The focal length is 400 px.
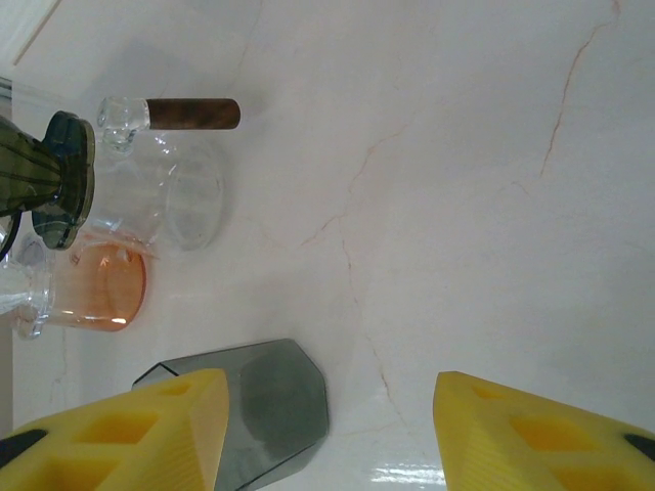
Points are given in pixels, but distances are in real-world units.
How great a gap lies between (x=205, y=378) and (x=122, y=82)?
499 mm

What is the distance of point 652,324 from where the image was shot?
0.169 metres

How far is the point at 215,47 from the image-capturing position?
0.368 metres

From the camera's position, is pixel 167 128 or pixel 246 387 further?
pixel 167 128

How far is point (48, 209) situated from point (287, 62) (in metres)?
0.201

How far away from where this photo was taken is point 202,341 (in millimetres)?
352

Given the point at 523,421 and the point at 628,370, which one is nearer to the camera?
the point at 523,421

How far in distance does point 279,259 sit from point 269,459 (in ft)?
0.441

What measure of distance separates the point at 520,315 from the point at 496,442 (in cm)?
15.6

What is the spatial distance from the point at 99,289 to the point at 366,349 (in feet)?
0.867

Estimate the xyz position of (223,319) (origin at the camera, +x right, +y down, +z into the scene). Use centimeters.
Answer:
(-8.5, 6.2, 33.6)

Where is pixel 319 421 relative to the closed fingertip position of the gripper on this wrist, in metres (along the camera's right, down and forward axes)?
(-0.005, 0.081, 0.167)

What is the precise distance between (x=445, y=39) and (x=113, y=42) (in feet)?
1.460

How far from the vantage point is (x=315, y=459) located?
0.271m

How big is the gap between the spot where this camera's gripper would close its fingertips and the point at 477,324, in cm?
14.3

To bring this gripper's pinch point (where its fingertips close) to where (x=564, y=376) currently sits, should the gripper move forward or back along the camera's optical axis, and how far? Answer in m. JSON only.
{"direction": "forward", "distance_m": 0.093}

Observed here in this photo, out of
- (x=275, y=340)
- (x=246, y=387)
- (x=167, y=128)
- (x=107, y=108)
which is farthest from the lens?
(x=275, y=340)

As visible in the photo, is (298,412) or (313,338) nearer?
(298,412)

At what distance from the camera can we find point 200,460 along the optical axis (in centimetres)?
7.6

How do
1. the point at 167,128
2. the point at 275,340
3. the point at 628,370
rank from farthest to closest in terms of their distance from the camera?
the point at 275,340, the point at 167,128, the point at 628,370

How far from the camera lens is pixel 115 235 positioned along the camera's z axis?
0.977 ft

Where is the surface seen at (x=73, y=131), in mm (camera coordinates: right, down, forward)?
(-166, -75, 261)

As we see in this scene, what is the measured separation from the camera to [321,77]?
0.289 metres

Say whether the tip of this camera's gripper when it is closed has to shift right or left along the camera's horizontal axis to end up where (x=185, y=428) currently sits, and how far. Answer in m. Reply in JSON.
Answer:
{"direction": "left", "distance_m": 0.025}

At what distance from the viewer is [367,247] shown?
257mm

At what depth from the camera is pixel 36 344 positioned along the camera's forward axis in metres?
0.586

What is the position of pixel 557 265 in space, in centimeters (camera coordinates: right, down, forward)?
(11.1, 1.0, 19.2)
